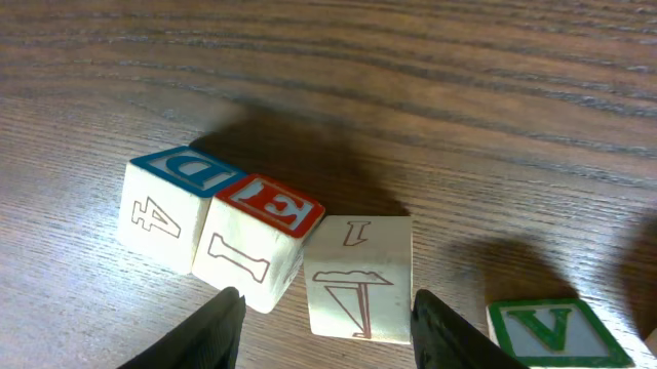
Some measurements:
Straight-line distance, pixel (379, 24) to the pale block at (358, 276): 7.7 centimetres.
Depth-wise, of pixel (226, 281) and pixel (90, 230), the nearer is pixel (226, 281).
The range from the camera to the pale block at (358, 276) is 9.5 centimetres.
From the lens, pixel (448, 129) is about 10.6 centimetres away.
